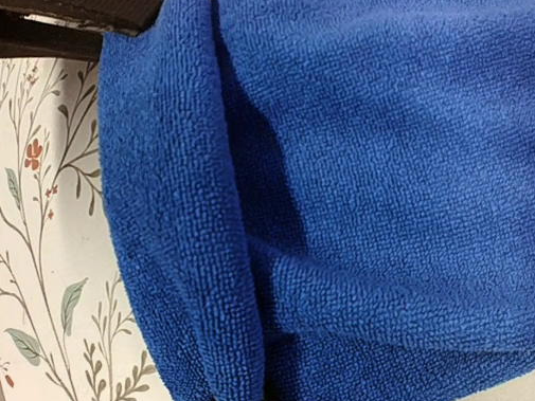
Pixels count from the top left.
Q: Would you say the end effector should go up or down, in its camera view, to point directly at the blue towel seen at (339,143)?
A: up
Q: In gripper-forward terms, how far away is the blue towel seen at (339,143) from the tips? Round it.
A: 0.02 metres
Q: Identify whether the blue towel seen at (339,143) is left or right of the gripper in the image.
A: right
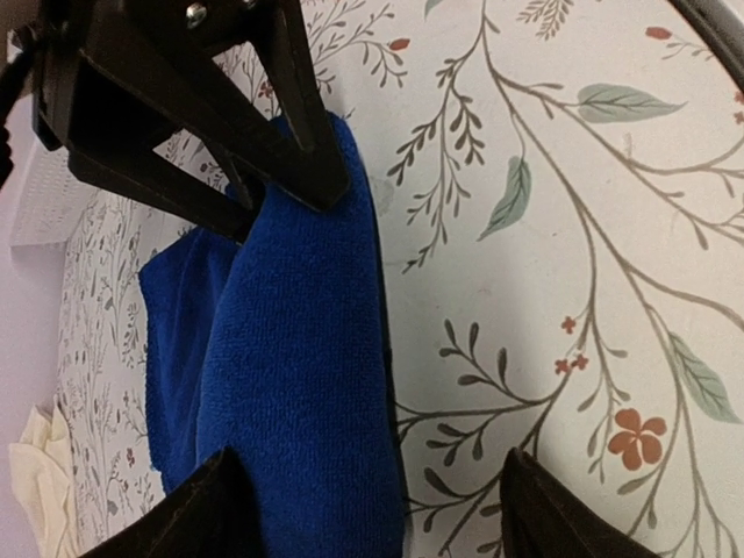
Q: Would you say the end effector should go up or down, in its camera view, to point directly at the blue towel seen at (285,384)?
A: up
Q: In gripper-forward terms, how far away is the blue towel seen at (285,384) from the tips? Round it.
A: 0.01 metres
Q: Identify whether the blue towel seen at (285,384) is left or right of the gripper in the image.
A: left
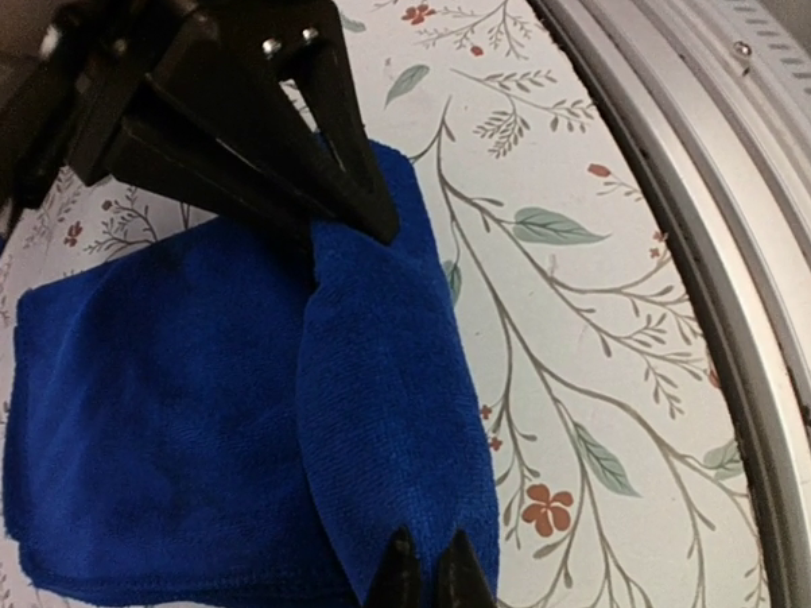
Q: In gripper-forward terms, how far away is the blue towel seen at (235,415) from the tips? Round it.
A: 0.05 metres
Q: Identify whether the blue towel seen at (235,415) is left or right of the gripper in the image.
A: left
